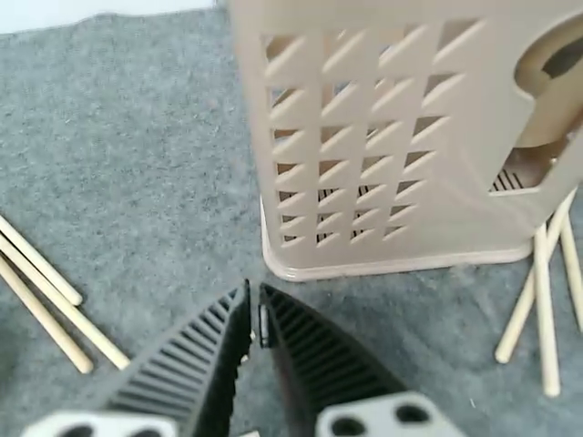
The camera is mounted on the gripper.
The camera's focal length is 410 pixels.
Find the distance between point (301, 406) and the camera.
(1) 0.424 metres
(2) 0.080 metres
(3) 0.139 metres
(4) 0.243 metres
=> 2
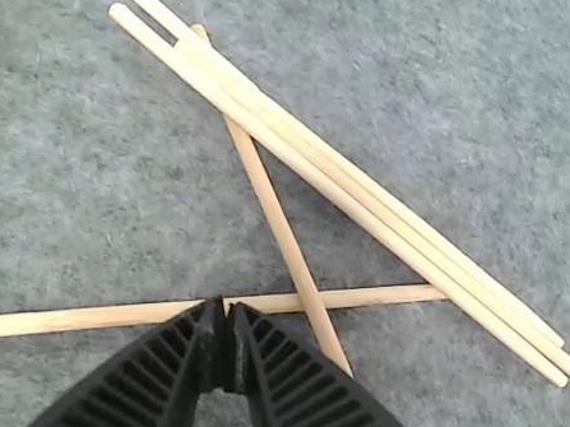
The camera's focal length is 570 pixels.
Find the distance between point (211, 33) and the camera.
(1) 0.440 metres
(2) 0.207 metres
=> 2
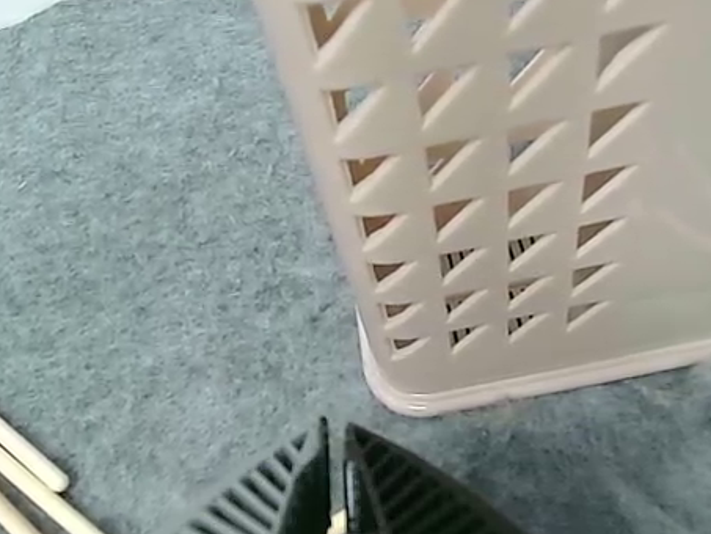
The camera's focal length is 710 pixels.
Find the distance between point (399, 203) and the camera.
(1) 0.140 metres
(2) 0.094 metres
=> 1
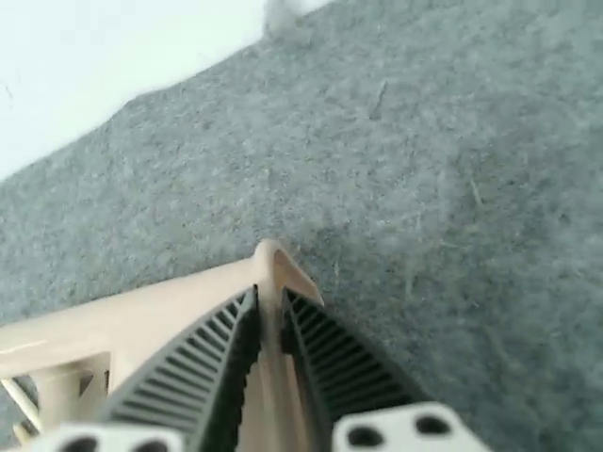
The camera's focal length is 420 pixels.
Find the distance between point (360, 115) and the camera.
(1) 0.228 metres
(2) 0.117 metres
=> 1
